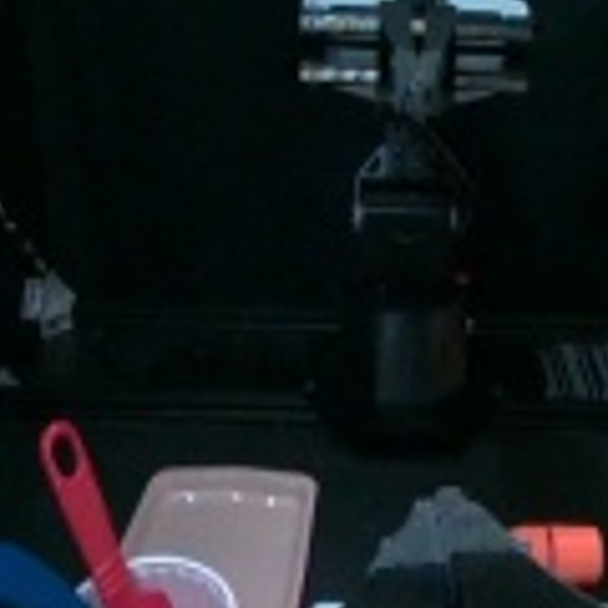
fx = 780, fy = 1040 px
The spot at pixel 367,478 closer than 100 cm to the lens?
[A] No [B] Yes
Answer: B
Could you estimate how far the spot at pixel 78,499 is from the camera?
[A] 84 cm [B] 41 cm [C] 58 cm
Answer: B
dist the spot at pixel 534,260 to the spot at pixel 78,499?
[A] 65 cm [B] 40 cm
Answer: A
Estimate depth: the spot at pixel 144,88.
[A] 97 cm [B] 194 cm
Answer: A
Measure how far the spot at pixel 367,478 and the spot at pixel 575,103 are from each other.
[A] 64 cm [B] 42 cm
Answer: B
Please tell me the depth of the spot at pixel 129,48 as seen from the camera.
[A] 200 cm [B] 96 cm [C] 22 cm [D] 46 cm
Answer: B
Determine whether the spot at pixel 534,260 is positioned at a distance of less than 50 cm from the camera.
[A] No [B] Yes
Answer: A
